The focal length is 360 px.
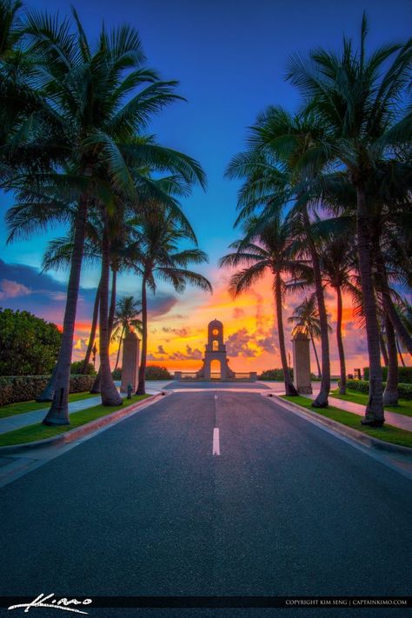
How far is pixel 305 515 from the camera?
171 inches

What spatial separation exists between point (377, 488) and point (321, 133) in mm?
11736

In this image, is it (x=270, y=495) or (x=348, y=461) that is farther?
(x=348, y=461)

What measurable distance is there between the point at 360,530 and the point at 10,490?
4.73 meters

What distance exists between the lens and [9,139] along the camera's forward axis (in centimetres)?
1138

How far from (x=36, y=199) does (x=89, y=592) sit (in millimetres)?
12990

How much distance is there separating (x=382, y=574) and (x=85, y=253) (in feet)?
66.7

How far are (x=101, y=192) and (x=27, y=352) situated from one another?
13.9 m

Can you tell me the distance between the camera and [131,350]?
24.5 meters

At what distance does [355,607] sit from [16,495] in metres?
4.45

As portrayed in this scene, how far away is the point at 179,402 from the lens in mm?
18047

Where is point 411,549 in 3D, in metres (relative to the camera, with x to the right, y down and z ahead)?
(2.03, 2.37, 3.54)

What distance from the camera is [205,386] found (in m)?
32.8

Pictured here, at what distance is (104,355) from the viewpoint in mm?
15469

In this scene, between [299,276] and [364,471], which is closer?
[364,471]

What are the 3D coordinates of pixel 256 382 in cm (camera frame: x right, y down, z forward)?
(556, 808, 3928)

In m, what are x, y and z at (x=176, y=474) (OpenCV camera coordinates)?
(-0.48, 2.70, 5.86)

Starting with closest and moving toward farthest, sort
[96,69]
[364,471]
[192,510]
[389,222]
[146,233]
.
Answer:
[192,510] < [364,471] < [96,69] < [389,222] < [146,233]

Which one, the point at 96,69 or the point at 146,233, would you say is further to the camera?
the point at 146,233

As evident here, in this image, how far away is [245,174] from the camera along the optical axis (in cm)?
1561

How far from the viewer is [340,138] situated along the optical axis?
11117 mm

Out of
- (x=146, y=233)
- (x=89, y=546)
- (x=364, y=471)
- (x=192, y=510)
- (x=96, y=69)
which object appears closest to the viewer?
(x=89, y=546)

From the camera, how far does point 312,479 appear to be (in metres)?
5.68
